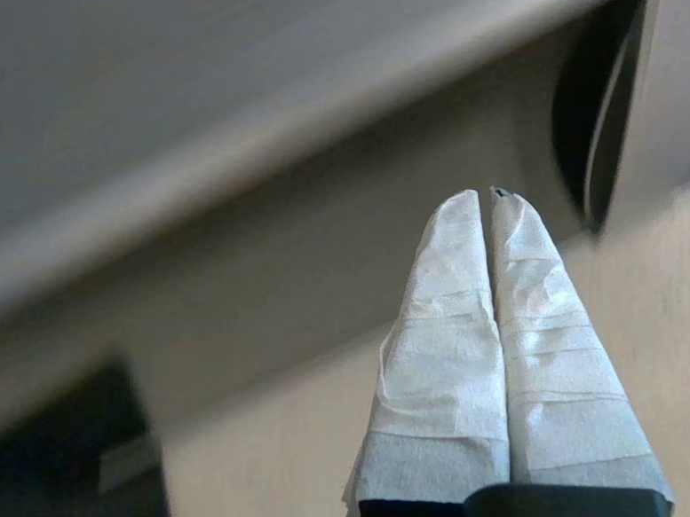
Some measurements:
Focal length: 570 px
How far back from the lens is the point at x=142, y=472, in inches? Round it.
Looks like 17 inches.

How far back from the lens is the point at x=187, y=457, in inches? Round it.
Looks like 17 inches.

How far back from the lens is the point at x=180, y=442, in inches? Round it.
Looks like 17 inches.

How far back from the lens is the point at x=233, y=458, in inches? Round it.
Looks like 17 inches.

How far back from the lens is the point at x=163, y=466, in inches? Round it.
Looks like 17 inches.

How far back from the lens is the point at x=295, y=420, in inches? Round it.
Looks like 16 inches.

